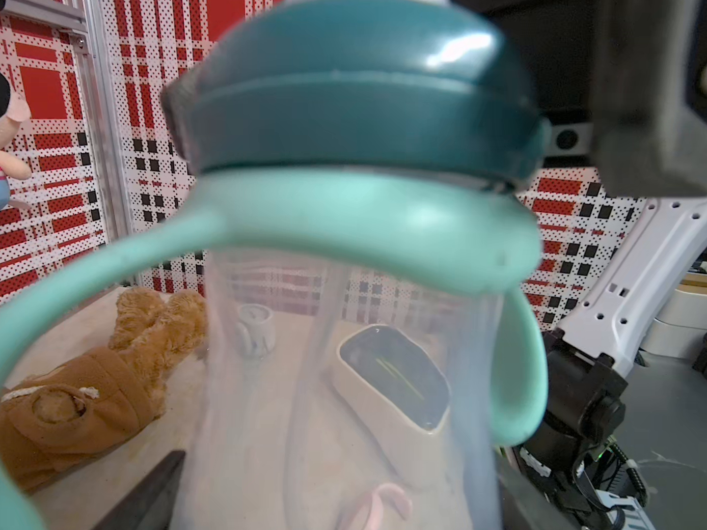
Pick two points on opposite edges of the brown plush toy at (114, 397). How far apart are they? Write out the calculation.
Real size: about 10.0 cm
Opposite edges: (79, 356), (142, 429)
Size in the image = sqrt((142 - 79)^2 + (429 - 356)^2) = 96 px
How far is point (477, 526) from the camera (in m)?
0.066
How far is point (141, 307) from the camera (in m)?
0.470
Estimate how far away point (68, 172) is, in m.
0.627
